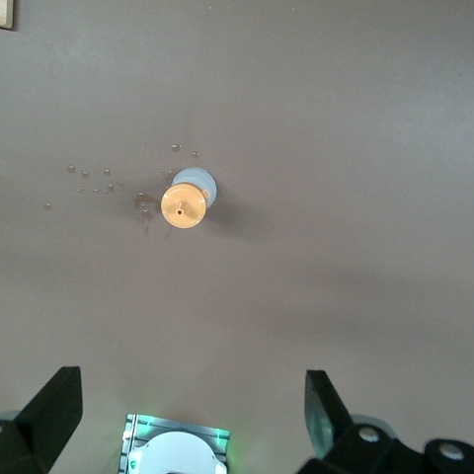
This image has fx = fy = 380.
[request] Does the end effector need a leftward or rightward shift to align with the sauce located at (184, 202)? Use a full sentence.
[reply] In the photo, the sauce located at (184, 202) is found to the left of the gripper.
[request] How far does the hand need to go straight ahead to be even with the sauce located at (184, 202)? Answer in inches. A rough figure will do. Use a full sentence.
[reply] For the fingertips to be even with the sauce located at (184, 202), the arm must advance 12 inches.
